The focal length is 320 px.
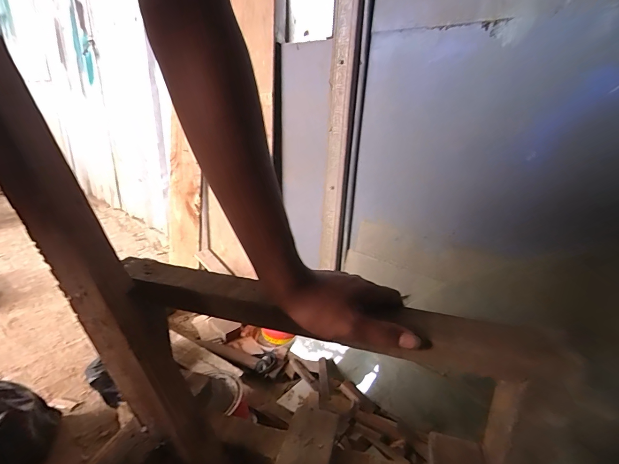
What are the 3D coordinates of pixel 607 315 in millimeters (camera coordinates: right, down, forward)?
(609, 170, 651)

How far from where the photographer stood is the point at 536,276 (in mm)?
734

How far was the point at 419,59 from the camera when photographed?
790 millimetres

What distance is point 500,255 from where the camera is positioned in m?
0.786

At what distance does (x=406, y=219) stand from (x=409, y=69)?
394 millimetres

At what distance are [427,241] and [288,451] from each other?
0.662m

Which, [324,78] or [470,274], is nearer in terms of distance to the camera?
[470,274]

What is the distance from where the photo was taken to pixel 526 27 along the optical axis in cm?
60.5

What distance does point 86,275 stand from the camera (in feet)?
1.079

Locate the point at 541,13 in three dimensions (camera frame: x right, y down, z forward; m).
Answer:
(0.428, -0.402, 0.591)

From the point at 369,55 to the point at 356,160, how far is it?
27.4 centimetres

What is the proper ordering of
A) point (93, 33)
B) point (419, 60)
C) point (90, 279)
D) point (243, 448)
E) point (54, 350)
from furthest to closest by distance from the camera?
1. point (93, 33)
2. point (54, 350)
3. point (419, 60)
4. point (243, 448)
5. point (90, 279)

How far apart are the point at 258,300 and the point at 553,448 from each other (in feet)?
2.288

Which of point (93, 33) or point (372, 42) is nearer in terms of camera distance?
point (372, 42)

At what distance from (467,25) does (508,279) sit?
1.925 feet

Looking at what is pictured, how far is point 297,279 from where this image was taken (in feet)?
0.970

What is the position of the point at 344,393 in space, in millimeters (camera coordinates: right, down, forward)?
(92, 422, 841)

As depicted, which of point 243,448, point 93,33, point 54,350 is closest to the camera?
point 243,448

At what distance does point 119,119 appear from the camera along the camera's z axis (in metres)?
2.076

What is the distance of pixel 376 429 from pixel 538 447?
0.325 metres

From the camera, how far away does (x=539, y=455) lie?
25.32 inches

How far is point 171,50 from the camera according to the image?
0.282 metres

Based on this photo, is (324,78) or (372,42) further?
(324,78)
